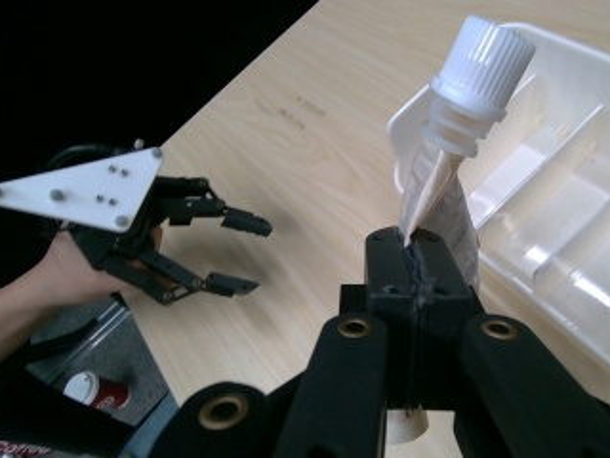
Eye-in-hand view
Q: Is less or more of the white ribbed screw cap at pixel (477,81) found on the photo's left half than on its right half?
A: less
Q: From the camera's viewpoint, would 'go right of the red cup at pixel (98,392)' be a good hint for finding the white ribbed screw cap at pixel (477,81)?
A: yes
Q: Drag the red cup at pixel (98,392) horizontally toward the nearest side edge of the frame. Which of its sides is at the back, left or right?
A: right
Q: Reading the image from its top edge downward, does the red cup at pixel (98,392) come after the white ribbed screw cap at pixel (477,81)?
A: yes
